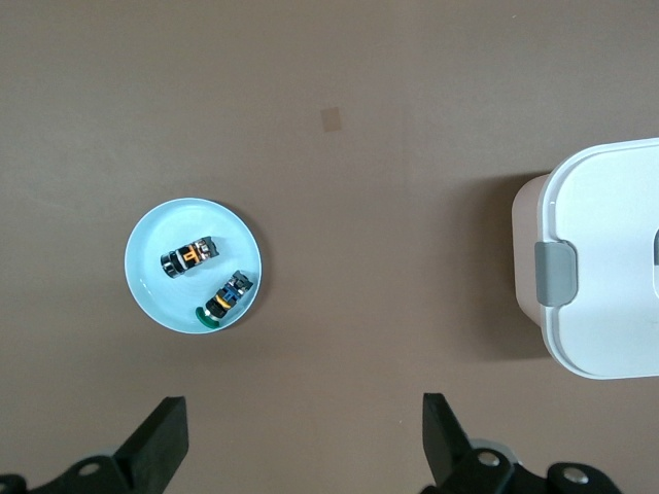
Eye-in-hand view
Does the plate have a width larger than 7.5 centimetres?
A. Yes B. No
A
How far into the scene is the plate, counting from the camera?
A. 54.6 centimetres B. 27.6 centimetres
A
